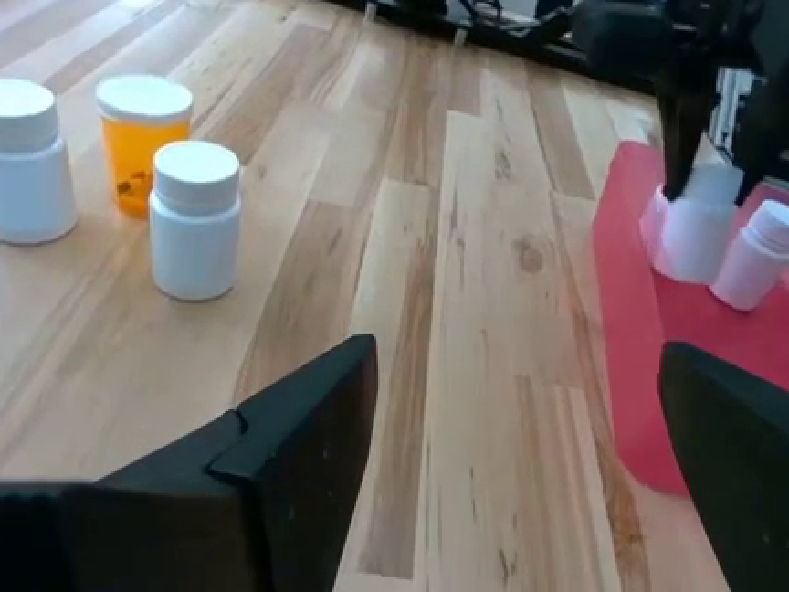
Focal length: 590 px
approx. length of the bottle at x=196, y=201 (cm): 7.8
